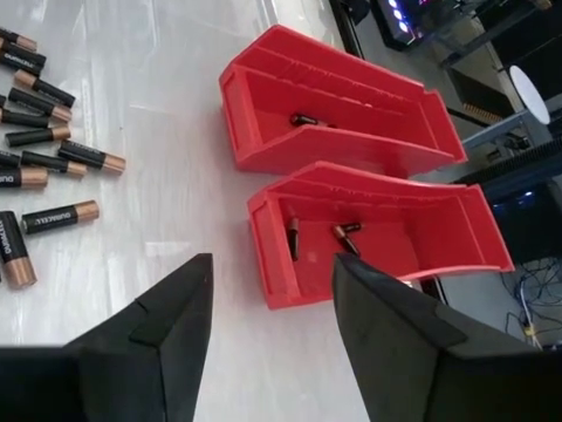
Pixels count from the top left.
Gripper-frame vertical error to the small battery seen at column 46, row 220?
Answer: down 3.9 cm
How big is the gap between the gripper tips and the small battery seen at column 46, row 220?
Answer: 19.6 cm
